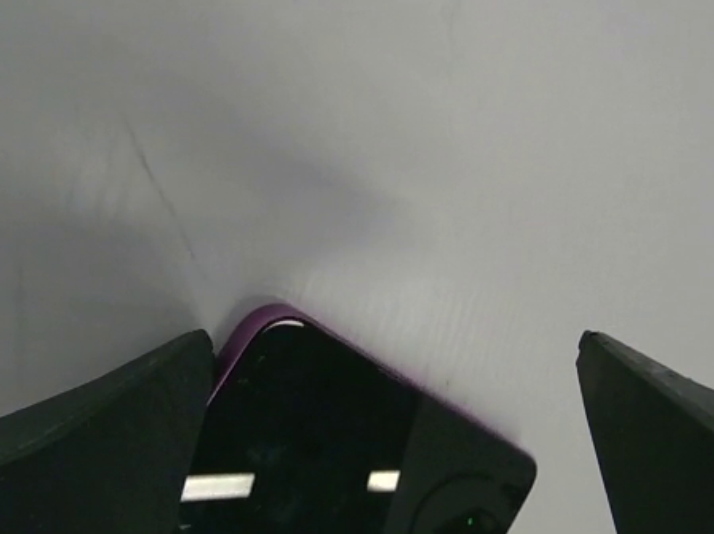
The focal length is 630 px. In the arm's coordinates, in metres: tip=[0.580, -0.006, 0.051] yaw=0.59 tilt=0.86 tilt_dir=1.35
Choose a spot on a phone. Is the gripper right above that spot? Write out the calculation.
Phone: at (342, 485)
Where the gripper would land: (326, 310)
Offset right in the image ≈ -0.001 m
Offset up in the image ≈ -0.052 m
Image right, in the arm's axes = (cos(yaw), sin(yaw)) = (cos(0.59), sin(0.59)) = (0.831, 0.556)
Image up, in the arm's axes = (-sin(yaw), cos(yaw)) = (-0.556, 0.831)
Move = offset right × image right + offset up × image up = -0.001 × (0.831, 0.556) + (-0.052) × (-0.556, 0.831) = (0.028, -0.044) m
Goal = tip + move = (0.580, -0.006) + (0.028, -0.044) = (0.608, -0.050) m
Length of the move = √(0.028² + (-0.044)²) = 0.052 m
Lined up (within 0.02 m)? 0.052 ≥ 0.02, so no
